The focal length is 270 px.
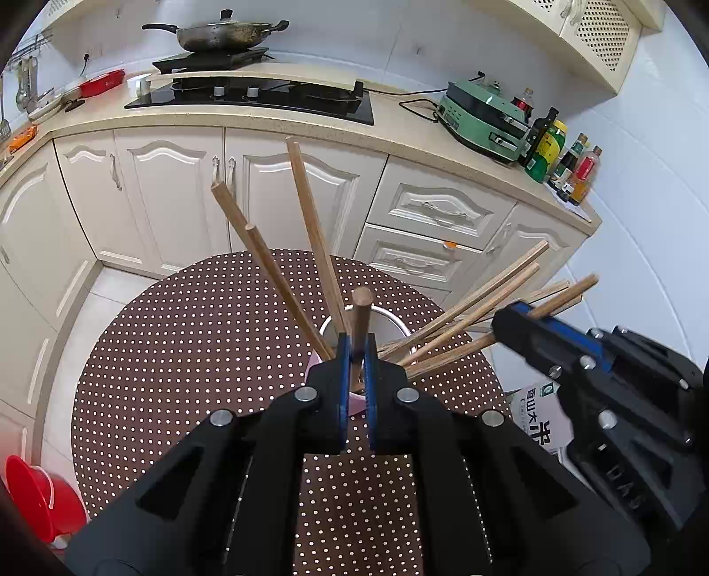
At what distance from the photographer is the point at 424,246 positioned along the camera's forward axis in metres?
0.802

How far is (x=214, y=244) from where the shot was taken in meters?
0.813

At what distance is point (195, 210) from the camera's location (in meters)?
0.701

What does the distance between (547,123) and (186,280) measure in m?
1.065

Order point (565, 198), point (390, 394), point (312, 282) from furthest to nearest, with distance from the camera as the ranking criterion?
point (565, 198)
point (312, 282)
point (390, 394)

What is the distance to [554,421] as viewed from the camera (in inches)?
22.50

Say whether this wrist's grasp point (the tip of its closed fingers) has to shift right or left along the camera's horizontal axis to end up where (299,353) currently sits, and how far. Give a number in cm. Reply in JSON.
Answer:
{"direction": "left", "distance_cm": 6.3}

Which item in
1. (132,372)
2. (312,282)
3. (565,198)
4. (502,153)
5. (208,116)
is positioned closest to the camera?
(132,372)

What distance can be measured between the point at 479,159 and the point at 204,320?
2.425 ft

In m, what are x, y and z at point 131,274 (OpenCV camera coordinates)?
(-1.044, -0.002, 0.953)

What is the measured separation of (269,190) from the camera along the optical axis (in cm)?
66.1

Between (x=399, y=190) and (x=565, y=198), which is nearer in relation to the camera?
(x=399, y=190)

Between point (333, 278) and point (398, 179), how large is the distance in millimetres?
507

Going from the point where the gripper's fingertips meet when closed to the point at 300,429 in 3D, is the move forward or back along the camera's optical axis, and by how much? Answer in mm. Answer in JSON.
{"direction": "back", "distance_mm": 65}

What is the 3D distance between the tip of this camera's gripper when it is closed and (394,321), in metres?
0.099

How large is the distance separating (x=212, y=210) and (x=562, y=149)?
3.690 ft

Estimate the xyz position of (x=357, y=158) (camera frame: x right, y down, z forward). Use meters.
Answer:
(0.004, -0.269, 0.594)

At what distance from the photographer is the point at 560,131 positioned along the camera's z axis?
60.3cm

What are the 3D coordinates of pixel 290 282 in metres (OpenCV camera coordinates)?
(-0.086, 0.010, 0.352)

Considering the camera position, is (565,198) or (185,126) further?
(565,198)

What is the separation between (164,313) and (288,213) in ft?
1.639

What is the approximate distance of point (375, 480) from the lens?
0.709 ft

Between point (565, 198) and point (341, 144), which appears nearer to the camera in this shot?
point (341, 144)

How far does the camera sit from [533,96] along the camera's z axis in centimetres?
81.5

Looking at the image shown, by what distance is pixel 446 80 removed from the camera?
2.791 feet

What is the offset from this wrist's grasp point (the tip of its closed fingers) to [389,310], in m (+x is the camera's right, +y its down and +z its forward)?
(0.045, 0.013, 0.232)

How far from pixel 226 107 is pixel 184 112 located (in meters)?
0.107
